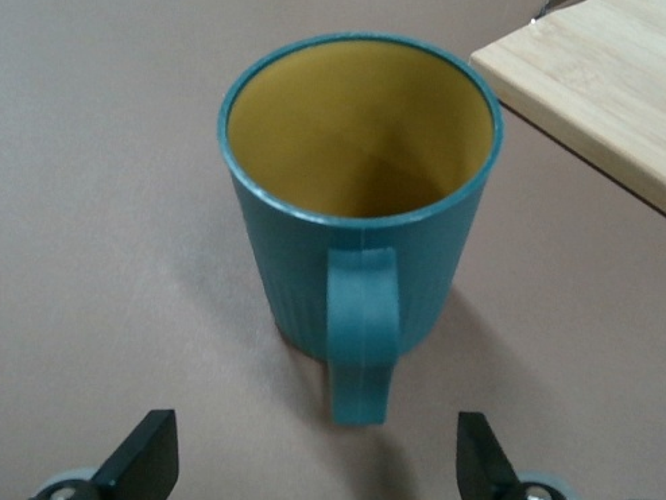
Of the handle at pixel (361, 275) and the teal cup, is the handle the one that isn't nearer the camera?
Answer:
no
If a depth map placed the handle at the distance where the teal cup really is, would the mapped distance for the handle be too high or too low?
Answer:
too high
Trimming the picture strip by strip from its bottom, does the teal cup survive longer than the handle?
Answer:
yes
